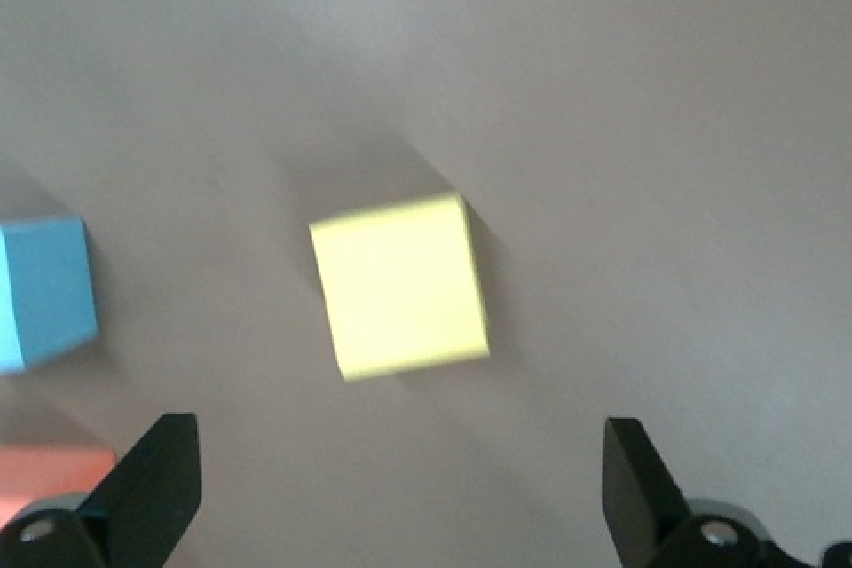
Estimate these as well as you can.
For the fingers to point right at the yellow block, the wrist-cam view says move up.
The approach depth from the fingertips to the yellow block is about 4.4 inches.
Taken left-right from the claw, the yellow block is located 0.3 inches to the left.
